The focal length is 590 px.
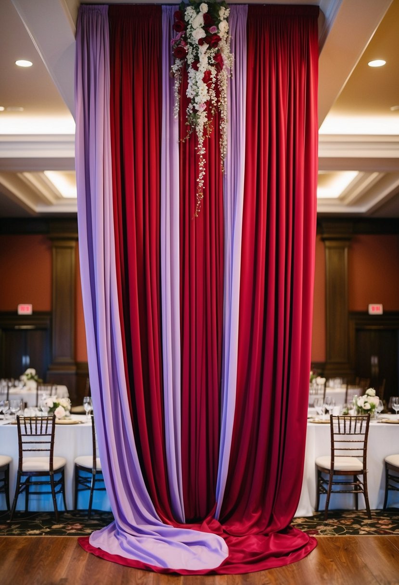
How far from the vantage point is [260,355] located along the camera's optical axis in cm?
485

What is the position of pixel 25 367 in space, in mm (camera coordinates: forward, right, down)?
(11945, -3491, 1514)

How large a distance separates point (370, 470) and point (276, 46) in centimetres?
424

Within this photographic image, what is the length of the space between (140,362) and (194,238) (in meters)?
1.10

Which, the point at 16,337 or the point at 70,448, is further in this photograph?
the point at 16,337

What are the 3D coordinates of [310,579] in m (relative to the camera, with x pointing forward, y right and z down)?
(4.10, 0.76, 1.98)

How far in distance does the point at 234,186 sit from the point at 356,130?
400 centimetres

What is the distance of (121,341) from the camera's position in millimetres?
4695

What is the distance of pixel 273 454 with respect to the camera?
4.75 meters

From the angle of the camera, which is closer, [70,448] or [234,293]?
[234,293]

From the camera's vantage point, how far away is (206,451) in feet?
16.0

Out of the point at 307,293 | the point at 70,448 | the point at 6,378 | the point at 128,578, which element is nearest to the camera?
the point at 128,578

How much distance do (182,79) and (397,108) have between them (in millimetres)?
3686

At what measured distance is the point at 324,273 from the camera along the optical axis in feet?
39.2

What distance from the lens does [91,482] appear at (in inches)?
234

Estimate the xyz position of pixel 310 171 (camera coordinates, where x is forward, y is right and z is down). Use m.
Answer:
(4.96, 0.92, -1.01)

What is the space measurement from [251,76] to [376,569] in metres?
3.96

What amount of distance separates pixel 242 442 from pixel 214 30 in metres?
3.26

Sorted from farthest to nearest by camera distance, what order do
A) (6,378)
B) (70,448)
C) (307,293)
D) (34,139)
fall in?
1. (6,378)
2. (34,139)
3. (70,448)
4. (307,293)

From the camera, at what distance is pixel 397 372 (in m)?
12.0

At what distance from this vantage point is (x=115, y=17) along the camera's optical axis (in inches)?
193

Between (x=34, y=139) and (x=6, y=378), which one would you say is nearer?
(x=34, y=139)

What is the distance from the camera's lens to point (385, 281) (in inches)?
471
